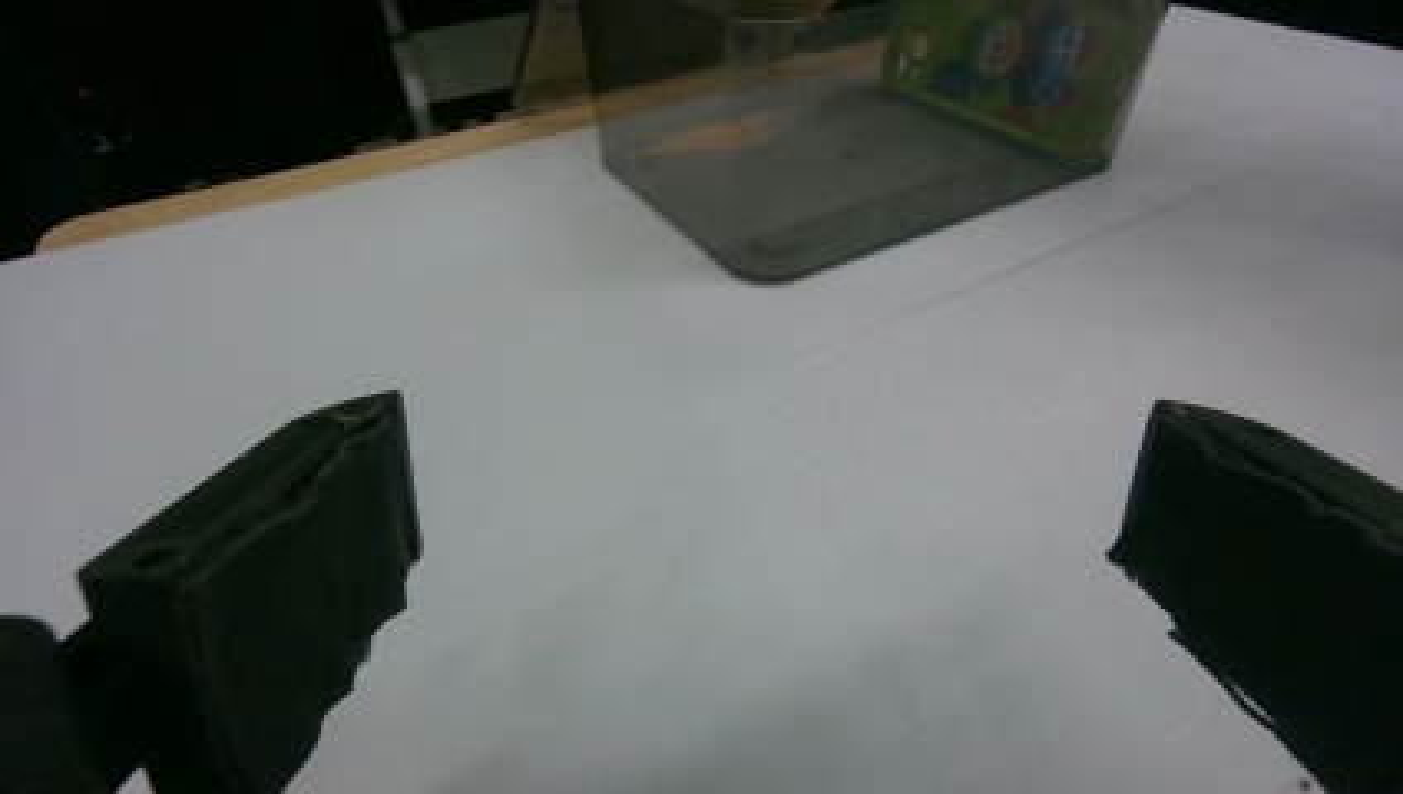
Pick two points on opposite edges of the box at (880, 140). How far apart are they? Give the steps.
Actual size ≈ 25.3 cm
Opposite edges: (600, 140), (1116, 140)
Size in pixels = 1116 - 600 = 516 px
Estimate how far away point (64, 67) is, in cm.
132.9
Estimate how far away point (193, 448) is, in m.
0.23
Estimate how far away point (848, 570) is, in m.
0.19
